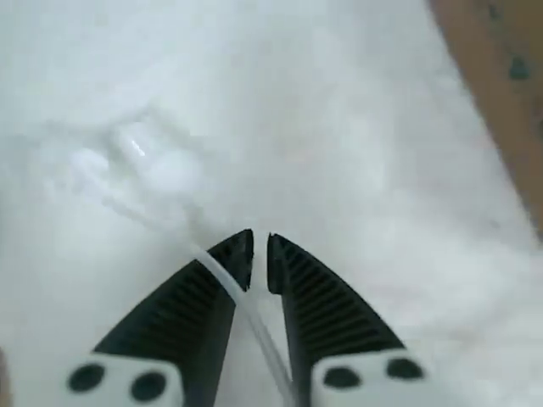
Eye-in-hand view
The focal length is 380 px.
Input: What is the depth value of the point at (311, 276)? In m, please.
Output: Roughly 0.11 meters from the viewpoint.
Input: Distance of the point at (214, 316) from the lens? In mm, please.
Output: About 101 millimeters.
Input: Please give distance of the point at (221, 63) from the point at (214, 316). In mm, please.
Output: My estimate is 117 millimeters.
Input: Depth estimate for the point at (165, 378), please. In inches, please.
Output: About 3 inches from the camera.
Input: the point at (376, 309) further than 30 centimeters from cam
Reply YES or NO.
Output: NO.
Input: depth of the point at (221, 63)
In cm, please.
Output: Around 17 centimeters.
